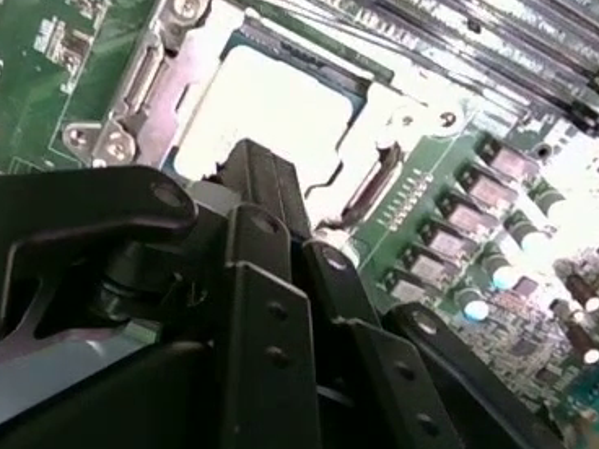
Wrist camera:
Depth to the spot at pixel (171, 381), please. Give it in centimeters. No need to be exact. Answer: about 8 centimeters
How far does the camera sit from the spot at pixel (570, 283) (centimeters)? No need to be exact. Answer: about 23 centimeters
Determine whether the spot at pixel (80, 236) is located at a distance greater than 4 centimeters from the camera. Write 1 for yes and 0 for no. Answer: 1
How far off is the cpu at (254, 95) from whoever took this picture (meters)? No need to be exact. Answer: about 0.18 meters
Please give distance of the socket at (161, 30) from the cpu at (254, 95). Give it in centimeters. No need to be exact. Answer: about 3 centimeters
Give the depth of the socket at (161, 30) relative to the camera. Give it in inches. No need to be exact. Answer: about 7 inches
